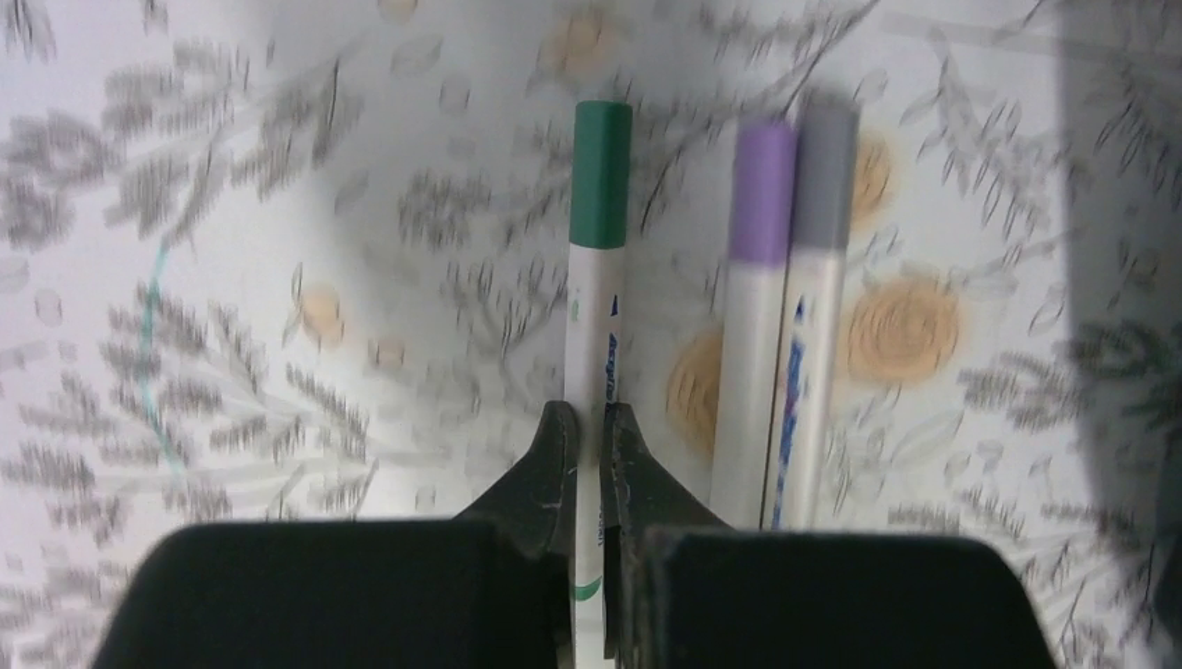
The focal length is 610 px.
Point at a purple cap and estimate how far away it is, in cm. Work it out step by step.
Pixel: (765, 145)
Opposite edges: (758, 263), (767, 121)
Apparent size = √((767 − 758)² + (263 − 121)²) = 142 px
Actual size ≈ 3.0 cm
Distance = focal length × actual size ÷ apparent size = 610 × 3.0 ÷ 142 = 12.9 cm
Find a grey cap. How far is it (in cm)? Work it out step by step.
Pixel: (827, 126)
Opposite edges: (820, 247), (830, 95)
Apparent size = √((830 − 820)² + (247 − 95)²) = 152 px
Actual size ≈ 3.3 cm
Distance = focal length × actual size ÷ apparent size = 610 × 3.3 ÷ 152 = 13.2 cm
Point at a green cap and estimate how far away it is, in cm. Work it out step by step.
Pixel: (601, 117)
Opposite edges: (596, 248), (604, 102)
Apparent size = √((604 − 596)² + (248 − 102)²) = 146 px
Actual size ≈ 3.0 cm
Distance = focal length × actual size ÷ apparent size = 610 × 3.0 ÷ 146 = 12.5 cm
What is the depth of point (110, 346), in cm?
15.2
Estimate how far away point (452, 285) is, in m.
0.145
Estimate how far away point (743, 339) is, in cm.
13.8
